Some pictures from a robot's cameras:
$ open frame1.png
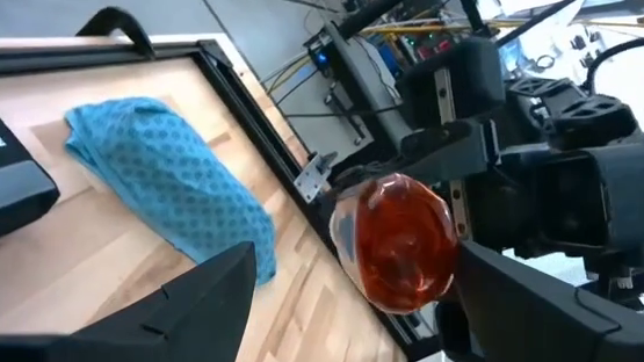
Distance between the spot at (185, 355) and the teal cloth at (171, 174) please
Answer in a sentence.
It's about 36.6cm.
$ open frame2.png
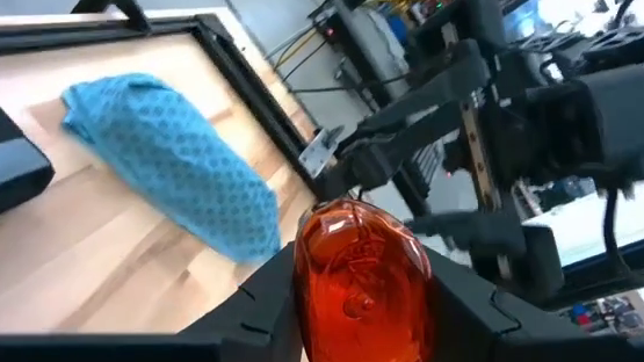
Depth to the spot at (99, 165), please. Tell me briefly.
Close to 39.0cm.
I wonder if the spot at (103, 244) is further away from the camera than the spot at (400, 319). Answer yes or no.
yes
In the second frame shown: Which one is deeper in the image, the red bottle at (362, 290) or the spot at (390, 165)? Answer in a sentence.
I'd go with the spot at (390, 165).
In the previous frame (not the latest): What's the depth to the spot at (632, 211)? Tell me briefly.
About 16.2cm from the camera.
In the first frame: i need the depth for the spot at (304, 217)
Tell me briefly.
Estimated at 70.6cm.
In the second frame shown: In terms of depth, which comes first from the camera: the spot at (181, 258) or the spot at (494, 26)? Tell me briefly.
Should be the spot at (494, 26).
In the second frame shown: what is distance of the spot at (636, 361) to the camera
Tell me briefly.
3.5cm, roughly.
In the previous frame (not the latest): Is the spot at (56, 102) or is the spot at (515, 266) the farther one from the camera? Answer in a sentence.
The spot at (56, 102) is deeper.
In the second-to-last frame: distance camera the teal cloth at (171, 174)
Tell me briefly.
Approximately 40.1cm.
